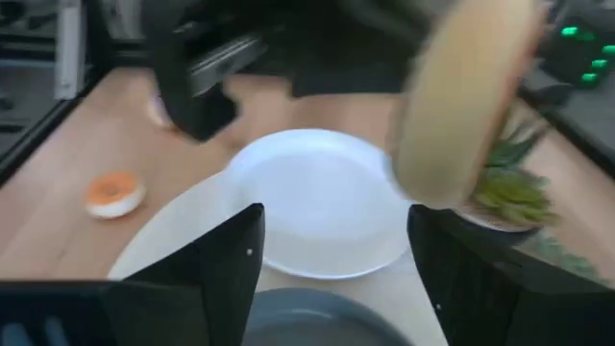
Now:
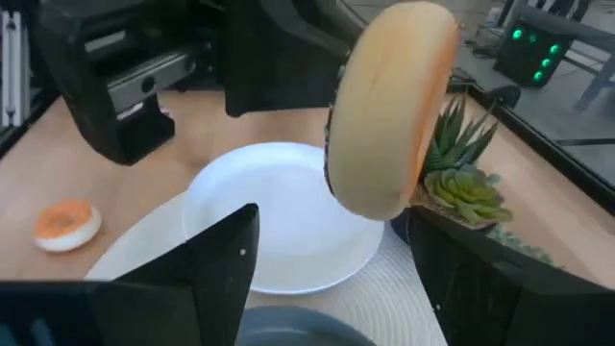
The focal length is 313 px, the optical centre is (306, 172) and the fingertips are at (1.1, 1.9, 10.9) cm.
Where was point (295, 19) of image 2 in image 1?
[367, 4]
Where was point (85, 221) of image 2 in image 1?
[130, 192]
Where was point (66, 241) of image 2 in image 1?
[112, 210]
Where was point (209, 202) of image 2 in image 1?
[244, 182]
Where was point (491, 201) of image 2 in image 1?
[537, 203]
